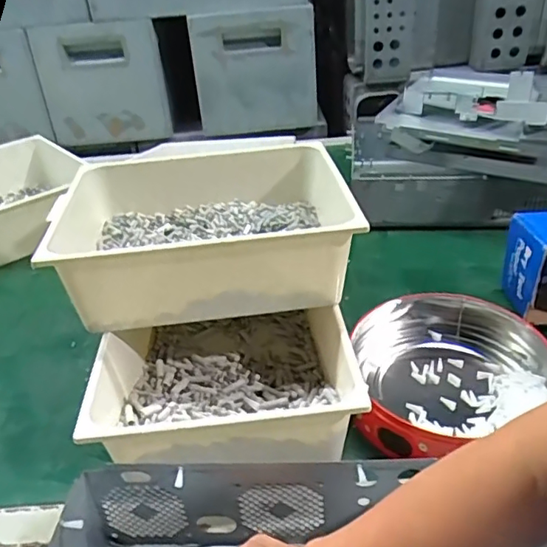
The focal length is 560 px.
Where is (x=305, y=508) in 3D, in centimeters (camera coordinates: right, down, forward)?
(2.9, 21.1, 50.1)

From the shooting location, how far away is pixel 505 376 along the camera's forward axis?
0.693 m

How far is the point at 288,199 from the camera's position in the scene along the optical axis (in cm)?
80.9

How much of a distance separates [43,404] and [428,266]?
0.604 metres

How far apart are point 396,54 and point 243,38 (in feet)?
1.104

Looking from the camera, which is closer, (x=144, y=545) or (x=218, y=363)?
(x=144, y=545)

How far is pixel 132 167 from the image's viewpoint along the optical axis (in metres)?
0.758

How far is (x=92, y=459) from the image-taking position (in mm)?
621

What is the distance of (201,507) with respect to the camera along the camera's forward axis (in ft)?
1.642

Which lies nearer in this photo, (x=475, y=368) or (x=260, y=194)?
(x=475, y=368)

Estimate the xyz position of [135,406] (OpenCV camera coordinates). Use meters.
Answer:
(-0.153, 0.147, 0.622)

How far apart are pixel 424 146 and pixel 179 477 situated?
2.265 ft

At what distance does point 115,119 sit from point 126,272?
0.845 m

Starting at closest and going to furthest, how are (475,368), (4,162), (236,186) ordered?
1. (475,368)
2. (236,186)
3. (4,162)

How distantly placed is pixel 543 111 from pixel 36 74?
1037 millimetres

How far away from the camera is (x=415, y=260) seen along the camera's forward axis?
91.4cm

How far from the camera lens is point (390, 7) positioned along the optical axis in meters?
1.128

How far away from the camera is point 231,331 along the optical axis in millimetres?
797

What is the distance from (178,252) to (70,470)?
0.271 meters

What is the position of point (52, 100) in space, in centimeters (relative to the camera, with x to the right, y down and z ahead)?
(-50.6, -39.7, 127.2)

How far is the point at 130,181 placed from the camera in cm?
76.9

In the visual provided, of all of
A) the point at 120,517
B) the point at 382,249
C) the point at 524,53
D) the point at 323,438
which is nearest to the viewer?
the point at 120,517

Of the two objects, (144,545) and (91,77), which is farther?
(91,77)
